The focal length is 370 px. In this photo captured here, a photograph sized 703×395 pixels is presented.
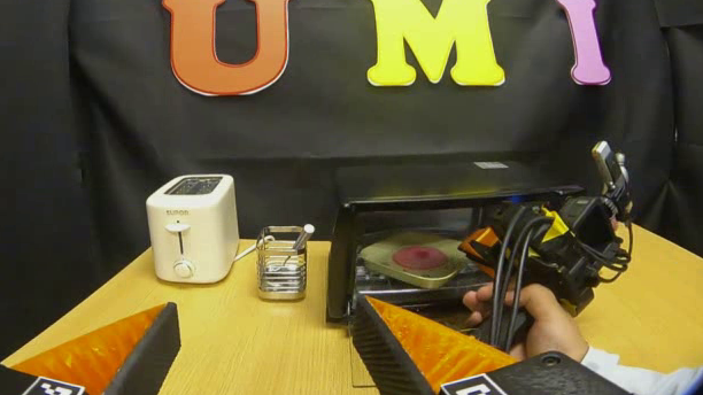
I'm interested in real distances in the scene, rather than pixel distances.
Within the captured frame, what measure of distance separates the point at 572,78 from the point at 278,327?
0.906m

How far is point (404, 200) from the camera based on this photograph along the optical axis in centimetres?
40.0

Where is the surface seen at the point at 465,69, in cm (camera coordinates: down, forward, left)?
(-31.5, 76.4, -27.4)

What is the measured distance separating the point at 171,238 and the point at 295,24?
55.6 cm

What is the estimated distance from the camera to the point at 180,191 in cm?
52.8

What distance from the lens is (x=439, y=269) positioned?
49.5 cm

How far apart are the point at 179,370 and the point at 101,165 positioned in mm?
620

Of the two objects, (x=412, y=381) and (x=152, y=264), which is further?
(x=152, y=264)

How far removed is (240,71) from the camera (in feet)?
2.293

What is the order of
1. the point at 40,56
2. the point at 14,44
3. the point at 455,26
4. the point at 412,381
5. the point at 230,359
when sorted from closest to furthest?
the point at 412,381 < the point at 230,359 < the point at 14,44 < the point at 40,56 < the point at 455,26

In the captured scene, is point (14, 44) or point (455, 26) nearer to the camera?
point (14, 44)

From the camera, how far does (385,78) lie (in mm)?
749

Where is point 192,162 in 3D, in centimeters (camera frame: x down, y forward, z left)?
(-8.0, 72.3, 33.7)

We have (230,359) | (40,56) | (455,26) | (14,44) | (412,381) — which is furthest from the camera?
(455,26)

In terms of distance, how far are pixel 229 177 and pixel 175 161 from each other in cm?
18.2

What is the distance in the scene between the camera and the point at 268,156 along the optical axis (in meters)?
0.744

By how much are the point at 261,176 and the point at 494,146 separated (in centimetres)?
53.0

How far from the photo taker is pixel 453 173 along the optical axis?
20.81 inches

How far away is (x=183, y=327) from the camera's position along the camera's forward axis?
0.408 meters

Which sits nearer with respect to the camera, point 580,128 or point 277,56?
point 277,56

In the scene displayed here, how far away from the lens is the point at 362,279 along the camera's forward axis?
1.637 ft

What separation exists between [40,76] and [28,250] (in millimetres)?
426

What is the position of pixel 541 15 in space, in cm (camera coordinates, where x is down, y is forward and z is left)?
(-48.2, 73.6, -51.8)
